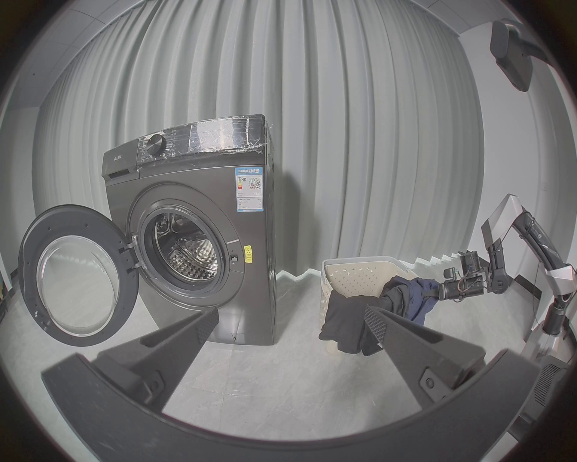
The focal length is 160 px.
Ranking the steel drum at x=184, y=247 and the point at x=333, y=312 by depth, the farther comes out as the steel drum at x=184, y=247.
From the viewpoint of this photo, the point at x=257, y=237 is 41.6 centimeters away.
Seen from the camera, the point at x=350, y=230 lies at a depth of 103.1 centimeters.
